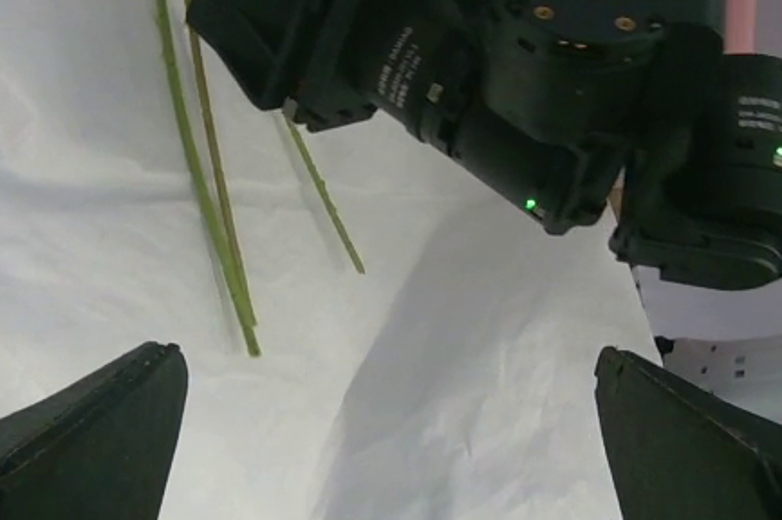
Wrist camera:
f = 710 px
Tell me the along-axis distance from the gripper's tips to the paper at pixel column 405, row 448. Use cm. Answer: 11.3
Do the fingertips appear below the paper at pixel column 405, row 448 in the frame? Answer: no
